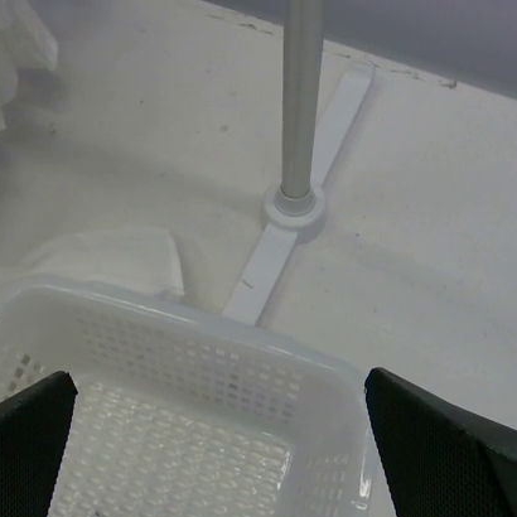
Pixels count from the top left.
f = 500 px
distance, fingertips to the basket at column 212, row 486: 9.8 inches
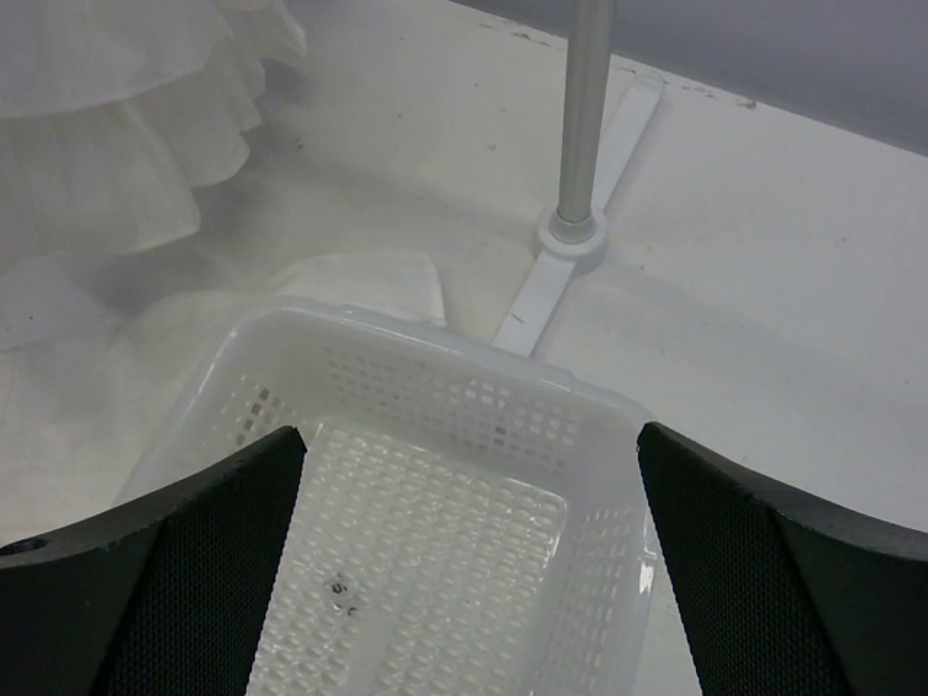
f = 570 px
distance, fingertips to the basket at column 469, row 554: 9.6 inches
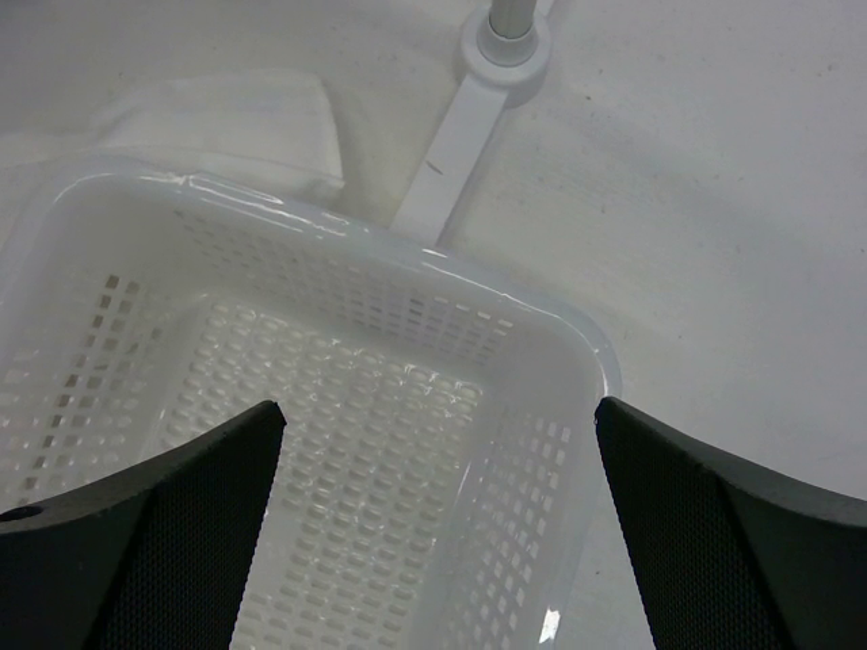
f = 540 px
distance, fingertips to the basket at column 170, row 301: 8.7 inches
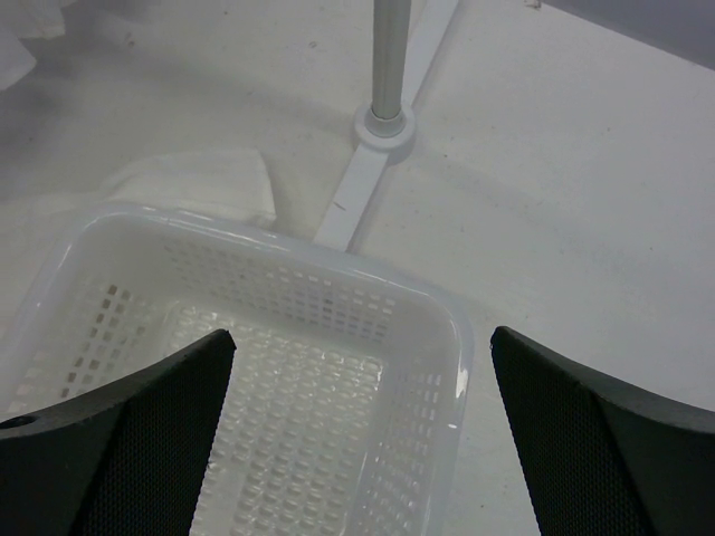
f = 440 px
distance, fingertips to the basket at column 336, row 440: 8.6 inches
